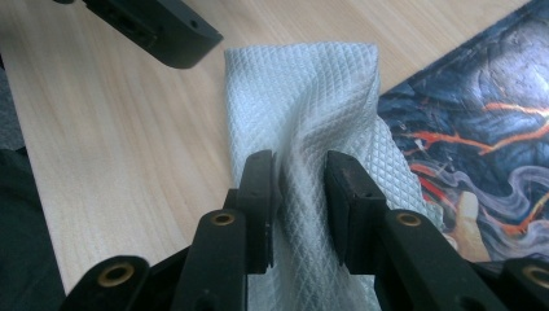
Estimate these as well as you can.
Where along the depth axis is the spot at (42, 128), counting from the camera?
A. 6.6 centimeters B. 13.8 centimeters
B

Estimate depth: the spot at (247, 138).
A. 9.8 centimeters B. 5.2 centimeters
A

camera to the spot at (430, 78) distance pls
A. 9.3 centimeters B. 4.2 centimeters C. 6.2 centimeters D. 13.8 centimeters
D

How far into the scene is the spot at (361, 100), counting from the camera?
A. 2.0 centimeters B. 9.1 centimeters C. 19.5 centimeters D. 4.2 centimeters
B

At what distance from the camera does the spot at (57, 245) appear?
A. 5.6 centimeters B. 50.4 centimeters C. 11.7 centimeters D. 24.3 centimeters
C

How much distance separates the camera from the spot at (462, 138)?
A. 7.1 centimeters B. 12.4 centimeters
B

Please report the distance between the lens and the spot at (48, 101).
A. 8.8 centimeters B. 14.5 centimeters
B

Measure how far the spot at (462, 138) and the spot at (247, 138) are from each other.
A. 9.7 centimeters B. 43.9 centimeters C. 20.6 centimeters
A

